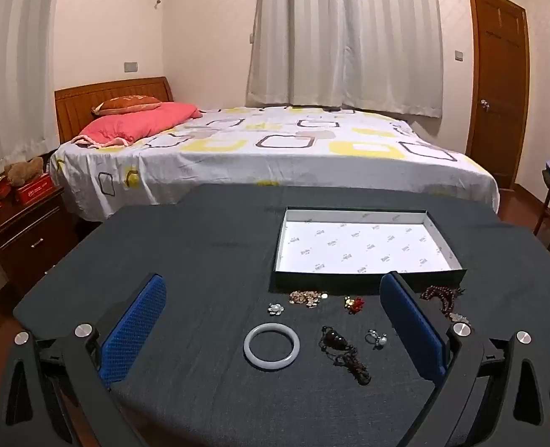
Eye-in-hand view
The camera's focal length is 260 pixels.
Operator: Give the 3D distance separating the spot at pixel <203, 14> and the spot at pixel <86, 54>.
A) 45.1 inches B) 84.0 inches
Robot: A
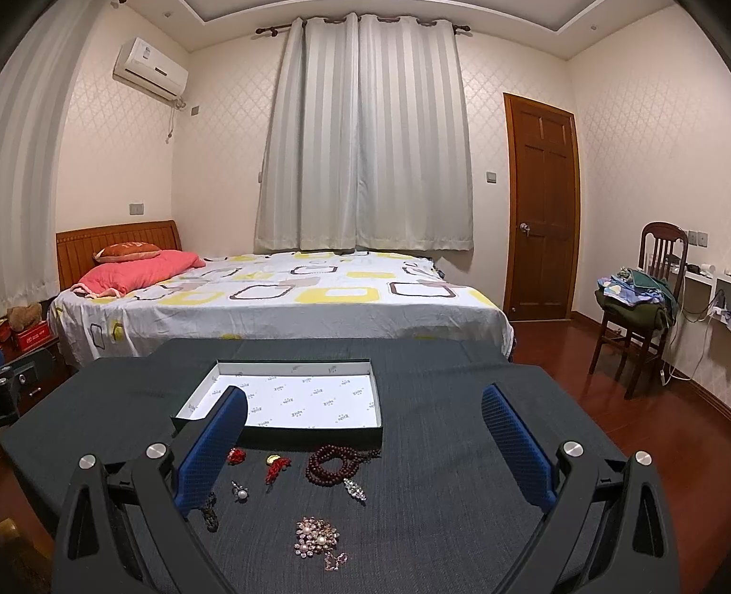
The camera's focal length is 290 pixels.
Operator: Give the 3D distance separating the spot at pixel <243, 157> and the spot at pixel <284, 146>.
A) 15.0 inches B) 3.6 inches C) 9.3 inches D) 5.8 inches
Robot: A
